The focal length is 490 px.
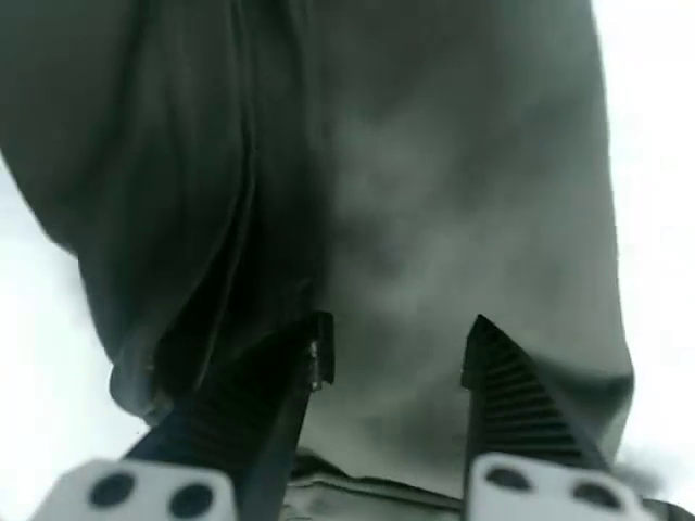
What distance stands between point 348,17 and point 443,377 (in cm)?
10.6

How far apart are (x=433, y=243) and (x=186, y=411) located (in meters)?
0.080

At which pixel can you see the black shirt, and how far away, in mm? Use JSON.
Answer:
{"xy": [413, 195], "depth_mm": 136}

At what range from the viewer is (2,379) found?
0.179 meters

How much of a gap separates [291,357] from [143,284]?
5.7cm

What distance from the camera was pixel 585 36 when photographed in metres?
0.121

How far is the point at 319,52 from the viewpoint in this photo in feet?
0.393

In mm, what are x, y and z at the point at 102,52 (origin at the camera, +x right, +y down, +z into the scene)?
(-64, -52, 122)

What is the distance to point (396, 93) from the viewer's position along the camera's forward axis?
12.5 cm

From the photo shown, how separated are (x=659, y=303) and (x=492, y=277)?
6.0cm

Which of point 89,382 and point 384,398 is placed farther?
point 89,382

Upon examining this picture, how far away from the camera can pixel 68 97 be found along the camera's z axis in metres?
0.126

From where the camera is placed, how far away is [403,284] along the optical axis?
14.5 centimetres

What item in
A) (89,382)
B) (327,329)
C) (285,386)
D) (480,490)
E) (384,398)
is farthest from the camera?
(89,382)

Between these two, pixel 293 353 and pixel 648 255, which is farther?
pixel 648 255

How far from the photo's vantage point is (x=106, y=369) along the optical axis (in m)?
0.176

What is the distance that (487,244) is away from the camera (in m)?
0.141

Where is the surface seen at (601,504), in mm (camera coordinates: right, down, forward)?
(35, 35, 70)
